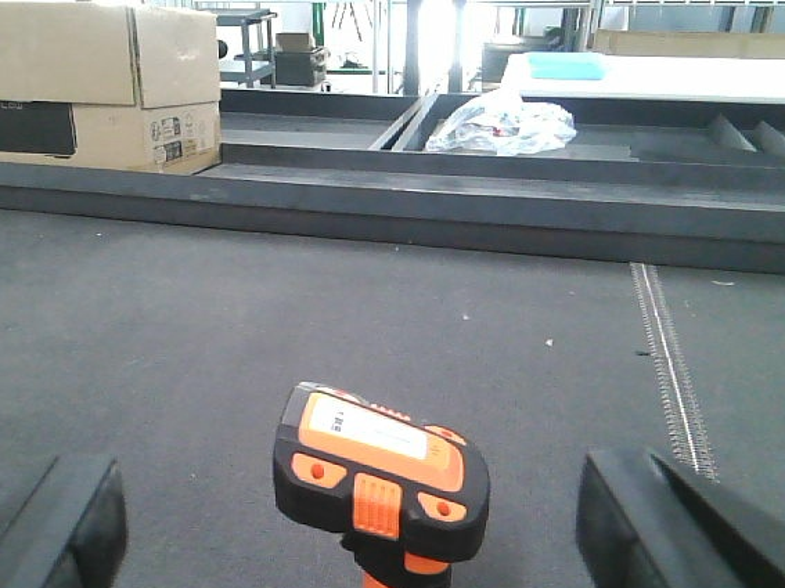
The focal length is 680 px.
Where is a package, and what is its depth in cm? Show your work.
Position in the image: (496, 123)
Edge pixels: (448, 119), (573, 126)
Span in pixels = sqrt((573 - 448)^2 + (126 - 119)^2) = 125 px
True span: about 29.7 cm
Distance from the camera = focal length * true span / span in pixels = 680 * 29.7 / 125 = 161.6 cm
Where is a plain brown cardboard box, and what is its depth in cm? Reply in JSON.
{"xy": [136, 75], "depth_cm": 97.3}
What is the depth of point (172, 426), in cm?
61.1
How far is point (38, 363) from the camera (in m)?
0.71
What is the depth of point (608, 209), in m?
0.84
